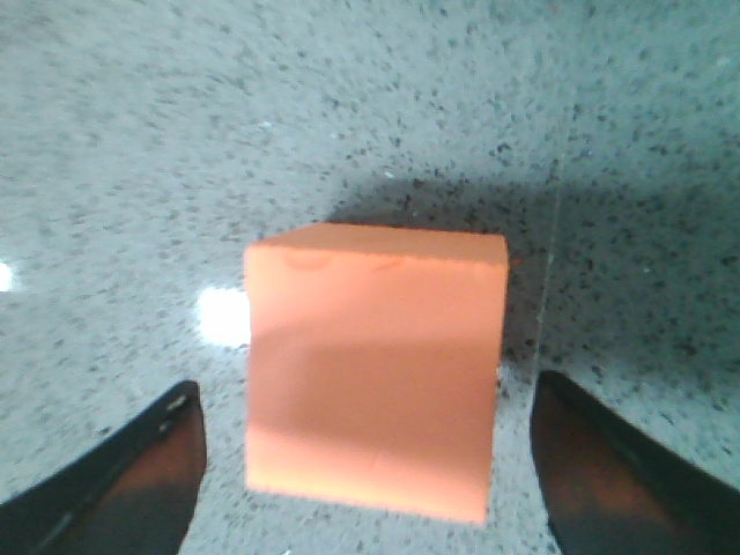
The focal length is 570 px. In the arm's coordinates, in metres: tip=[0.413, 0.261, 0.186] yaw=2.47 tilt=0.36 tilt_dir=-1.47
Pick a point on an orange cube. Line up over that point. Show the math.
Orange cube: pixel (378, 320)
Going straight down, the gripper lands at: (394, 399)
Offset right in the image ~ -0.003 m
Offset up in the image ~ 0.018 m
Image right, in the arm's axes = (cos(yaw), sin(yaw)) = (cos(2.47), sin(2.47)) = (-0.783, 0.622)
Image up, in the arm's axes = (-sin(yaw), cos(yaw)) = (-0.622, -0.783)
Move = offset right * image right + offset up * image up = -0.003 * (-0.783, 0.622) + 0.018 * (-0.622, -0.783) = (-0.009, -0.016) m
Target = tip + move = (0.413, 0.261) + (-0.009, -0.016) = (0.404, 0.245) m
Length of the move = sqrt((-0.009)**2 + (-0.016)**2) = 0.018 m
Lined up already (within 0.02 m)? 0.018 < 0.02, so yes
